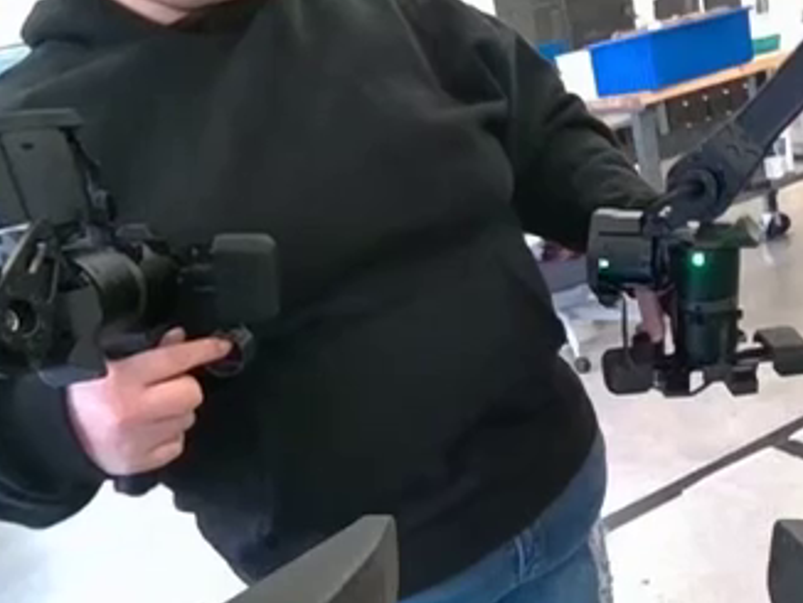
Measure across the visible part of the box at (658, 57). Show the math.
True size ≈ 63.4 cm
Endpoints: (595, 76), (749, 32)
Apparent size = √((749 - 595)² + (76 - 32)²) = 160 px
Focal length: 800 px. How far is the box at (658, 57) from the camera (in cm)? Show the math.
Depth = focal length × true size / apparent size = 800 × 63.4 / 160 = 317.0 cm
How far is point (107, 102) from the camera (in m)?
0.488
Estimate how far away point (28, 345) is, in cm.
33.9
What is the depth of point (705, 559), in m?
2.038
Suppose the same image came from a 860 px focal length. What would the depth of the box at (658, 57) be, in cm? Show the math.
Depth = focal length × true size / apparent size = 860 × 63.4 / 160 = 340.8 cm
